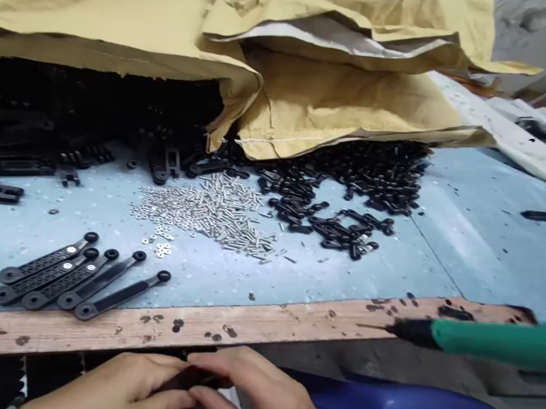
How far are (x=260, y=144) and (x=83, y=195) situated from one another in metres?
0.291

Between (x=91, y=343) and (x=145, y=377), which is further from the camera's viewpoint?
(x=91, y=343)

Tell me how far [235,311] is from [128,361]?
13.8cm

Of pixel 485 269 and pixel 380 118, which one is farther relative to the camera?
pixel 485 269

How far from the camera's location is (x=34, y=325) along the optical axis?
0.632ft

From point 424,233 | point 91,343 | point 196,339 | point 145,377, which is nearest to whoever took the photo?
point 145,377

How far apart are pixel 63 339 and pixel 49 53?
0.370m

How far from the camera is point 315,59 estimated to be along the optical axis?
20.04 inches

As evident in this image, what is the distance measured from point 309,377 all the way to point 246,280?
56.2 cm

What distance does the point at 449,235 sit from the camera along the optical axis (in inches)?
24.66

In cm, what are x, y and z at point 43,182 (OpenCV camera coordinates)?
(-27.8, -3.7, 26.4)

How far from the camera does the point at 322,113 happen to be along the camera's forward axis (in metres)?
0.492

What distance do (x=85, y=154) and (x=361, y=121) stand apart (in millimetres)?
457

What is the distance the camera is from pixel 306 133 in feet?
1.640

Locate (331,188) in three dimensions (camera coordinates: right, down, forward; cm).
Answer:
(9.8, -4.1, 55.9)

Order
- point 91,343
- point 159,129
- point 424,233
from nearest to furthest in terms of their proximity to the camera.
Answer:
point 91,343 < point 159,129 < point 424,233

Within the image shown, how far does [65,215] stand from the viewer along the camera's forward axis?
260 mm

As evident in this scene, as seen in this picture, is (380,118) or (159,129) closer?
(159,129)

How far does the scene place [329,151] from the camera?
1.852ft

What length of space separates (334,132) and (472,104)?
1.042 m

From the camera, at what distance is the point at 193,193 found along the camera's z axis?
1.227ft

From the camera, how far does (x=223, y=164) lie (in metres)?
0.436

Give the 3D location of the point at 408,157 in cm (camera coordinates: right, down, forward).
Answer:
(26.8, -13.3, 68.3)
